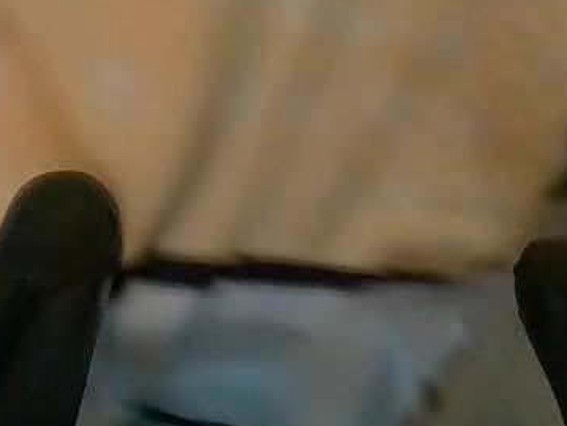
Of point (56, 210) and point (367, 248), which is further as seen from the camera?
point (367, 248)

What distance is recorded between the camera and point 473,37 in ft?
0.56

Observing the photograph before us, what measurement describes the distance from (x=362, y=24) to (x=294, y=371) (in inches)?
3.14

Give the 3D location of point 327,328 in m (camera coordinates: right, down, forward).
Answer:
(0.010, 0.027, 0.150)

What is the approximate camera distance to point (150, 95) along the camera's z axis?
4.18 inches

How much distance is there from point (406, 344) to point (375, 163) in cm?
6.1

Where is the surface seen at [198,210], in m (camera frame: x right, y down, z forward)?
(-0.015, 0.000, 0.112)

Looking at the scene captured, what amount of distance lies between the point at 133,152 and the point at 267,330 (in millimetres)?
50

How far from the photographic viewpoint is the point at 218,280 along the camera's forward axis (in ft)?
0.39

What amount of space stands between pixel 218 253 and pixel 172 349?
0.065 ft

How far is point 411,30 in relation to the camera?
0.517 ft

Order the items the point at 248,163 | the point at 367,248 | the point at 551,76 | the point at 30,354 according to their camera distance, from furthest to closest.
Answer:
the point at 551,76 > the point at 367,248 > the point at 248,163 > the point at 30,354

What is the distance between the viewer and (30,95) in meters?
0.10

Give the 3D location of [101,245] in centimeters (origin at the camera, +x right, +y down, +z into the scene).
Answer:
(-2.6, 0.5, 9.0)

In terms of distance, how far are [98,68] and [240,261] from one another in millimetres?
44

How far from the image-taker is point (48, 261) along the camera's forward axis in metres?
0.08

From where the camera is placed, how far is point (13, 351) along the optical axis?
65mm

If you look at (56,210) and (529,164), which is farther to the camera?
(529,164)

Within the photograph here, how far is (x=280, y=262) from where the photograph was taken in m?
0.13

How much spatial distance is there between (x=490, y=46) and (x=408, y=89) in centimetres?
3.2

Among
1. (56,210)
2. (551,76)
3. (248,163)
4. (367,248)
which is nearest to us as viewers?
(56,210)

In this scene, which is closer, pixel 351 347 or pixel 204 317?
pixel 204 317

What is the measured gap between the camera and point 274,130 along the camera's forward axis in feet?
0.41
